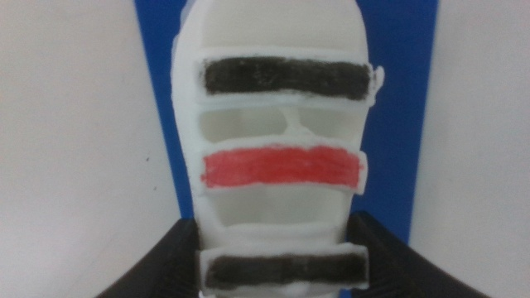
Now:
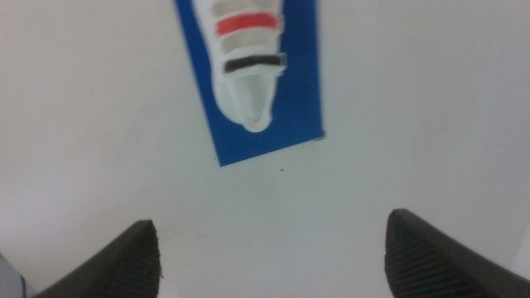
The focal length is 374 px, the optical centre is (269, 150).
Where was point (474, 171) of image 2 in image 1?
out of view
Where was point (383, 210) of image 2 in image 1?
out of view
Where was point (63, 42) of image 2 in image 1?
out of view
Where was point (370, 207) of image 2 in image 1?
out of view
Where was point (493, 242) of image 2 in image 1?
out of view
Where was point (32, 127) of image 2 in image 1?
out of view
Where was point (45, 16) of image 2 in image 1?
out of view
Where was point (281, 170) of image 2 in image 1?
out of view
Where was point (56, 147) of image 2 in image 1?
out of view
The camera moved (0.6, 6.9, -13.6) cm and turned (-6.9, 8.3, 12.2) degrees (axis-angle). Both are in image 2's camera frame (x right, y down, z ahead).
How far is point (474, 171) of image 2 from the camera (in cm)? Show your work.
Match in image 1: out of view, so can't triangulate
Estimated depth ≈ 45.9 cm
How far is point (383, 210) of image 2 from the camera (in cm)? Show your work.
Match in image 1: out of view, so can't triangulate
Estimated depth ≈ 44.9 cm
